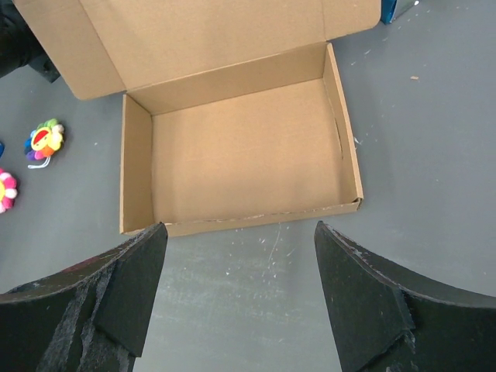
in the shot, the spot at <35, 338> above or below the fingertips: Below.
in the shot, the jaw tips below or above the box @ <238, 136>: Below.
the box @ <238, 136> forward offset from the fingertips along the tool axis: 229 millimeters.
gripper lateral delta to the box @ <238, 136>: Left by 8 millimeters.
